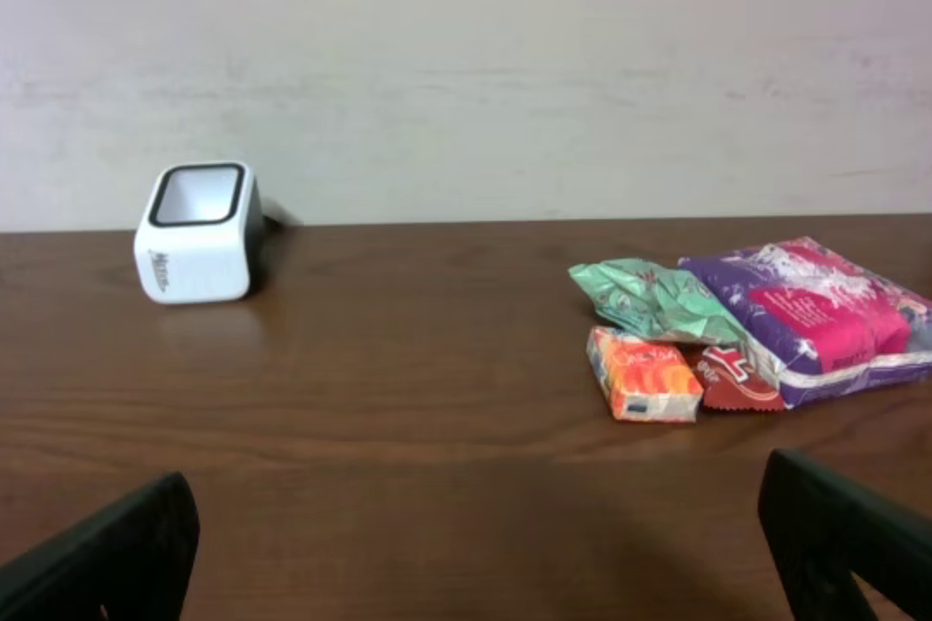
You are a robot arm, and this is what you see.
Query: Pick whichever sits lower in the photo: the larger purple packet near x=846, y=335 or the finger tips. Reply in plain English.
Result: In the photo, the finger tips appear lower than the larger purple packet near x=846, y=335.
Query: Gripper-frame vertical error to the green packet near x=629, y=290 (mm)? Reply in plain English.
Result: In the tool frame, the vertical correction needed to align with the green packet near x=629, y=290 is 80 mm down.
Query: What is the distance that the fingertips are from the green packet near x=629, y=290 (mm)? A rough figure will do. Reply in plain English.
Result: The fingertips are 321 mm from the green packet near x=629, y=290.
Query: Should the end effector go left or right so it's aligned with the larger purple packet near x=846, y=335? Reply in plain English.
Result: From what I can see, right.
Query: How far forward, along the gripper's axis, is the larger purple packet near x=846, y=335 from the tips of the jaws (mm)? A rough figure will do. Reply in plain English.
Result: 226 mm from the fingertips.
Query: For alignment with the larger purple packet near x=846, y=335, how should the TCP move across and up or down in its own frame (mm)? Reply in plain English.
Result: In the end effector's frame, pointing the fingers straight at the larger purple packet near x=846, y=335 calls for a shift of 227 mm right and 82 mm down.
